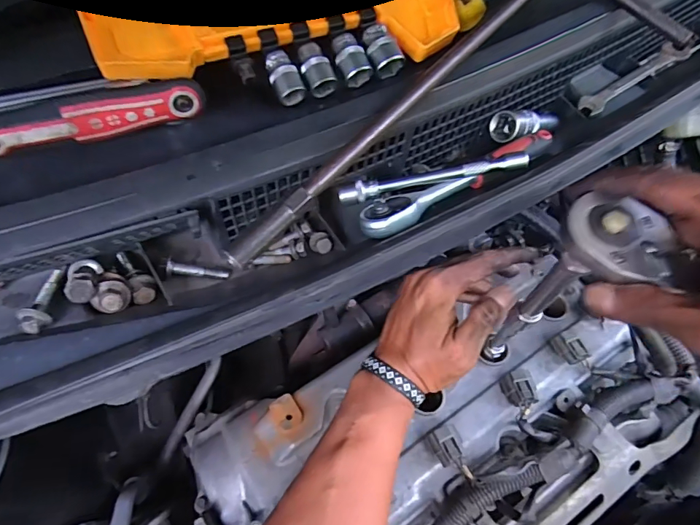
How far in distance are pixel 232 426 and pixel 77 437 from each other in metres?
0.136

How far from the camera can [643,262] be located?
236 millimetres

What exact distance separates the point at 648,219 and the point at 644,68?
184 millimetres

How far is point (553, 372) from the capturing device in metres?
0.441

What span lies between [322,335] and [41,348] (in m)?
0.346

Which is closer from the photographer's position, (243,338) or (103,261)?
(243,338)

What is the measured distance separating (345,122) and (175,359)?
0.153 meters

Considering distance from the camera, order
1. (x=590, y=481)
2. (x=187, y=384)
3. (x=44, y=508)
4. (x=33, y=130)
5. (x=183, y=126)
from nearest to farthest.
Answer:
(x=33, y=130) < (x=183, y=126) < (x=44, y=508) < (x=590, y=481) < (x=187, y=384)

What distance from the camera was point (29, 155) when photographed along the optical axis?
23.2 cm

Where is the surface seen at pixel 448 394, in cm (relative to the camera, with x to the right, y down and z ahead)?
(9.4, 12.6, 43.3)

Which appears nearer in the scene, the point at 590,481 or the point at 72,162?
the point at 72,162

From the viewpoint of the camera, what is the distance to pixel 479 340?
1.025ft

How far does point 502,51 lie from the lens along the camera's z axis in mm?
286

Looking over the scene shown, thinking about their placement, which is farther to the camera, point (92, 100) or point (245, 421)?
point (245, 421)

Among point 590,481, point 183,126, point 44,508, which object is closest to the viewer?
point 183,126

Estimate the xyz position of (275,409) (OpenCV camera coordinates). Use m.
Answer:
(-0.066, 0.130, 0.398)

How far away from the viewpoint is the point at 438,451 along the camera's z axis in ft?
1.255

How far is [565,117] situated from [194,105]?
0.274 m

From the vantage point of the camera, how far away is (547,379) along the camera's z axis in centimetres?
43.6

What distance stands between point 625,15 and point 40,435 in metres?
0.530

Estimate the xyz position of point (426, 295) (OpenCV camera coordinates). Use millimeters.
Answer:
(56, 24, 333)

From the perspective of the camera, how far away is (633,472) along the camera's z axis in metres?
0.421

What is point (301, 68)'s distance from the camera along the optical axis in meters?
0.254
